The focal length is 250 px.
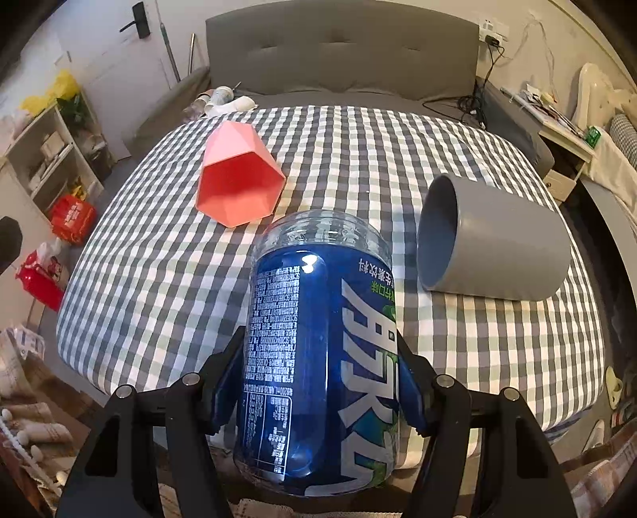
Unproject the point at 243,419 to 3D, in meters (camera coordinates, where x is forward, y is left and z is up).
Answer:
(0.070, 0.025, -0.052)

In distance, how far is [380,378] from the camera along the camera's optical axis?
74 mm

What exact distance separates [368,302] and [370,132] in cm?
24.4

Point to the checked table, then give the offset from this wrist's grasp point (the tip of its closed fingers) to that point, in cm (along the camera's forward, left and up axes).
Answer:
(358, 140), offset (11.6, -4.3, 17.8)

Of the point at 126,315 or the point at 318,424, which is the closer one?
the point at 318,424

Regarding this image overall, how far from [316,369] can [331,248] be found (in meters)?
0.043

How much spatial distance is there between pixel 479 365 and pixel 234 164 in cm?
20.7

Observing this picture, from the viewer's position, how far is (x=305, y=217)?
0.336 ft

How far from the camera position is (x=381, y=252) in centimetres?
10.1

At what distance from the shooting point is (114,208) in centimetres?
22.1

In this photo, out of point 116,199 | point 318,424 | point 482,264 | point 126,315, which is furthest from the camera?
point 116,199

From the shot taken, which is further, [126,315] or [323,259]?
[126,315]

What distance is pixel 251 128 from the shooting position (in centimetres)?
19.6

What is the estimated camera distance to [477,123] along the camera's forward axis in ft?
2.232

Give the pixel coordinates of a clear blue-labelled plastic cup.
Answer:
(318, 351)

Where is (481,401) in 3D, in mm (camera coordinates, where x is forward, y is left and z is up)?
(62, -57, -47)

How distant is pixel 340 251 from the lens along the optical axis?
0.089 metres

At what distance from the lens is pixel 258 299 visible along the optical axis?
8.9 cm

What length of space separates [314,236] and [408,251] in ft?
0.329
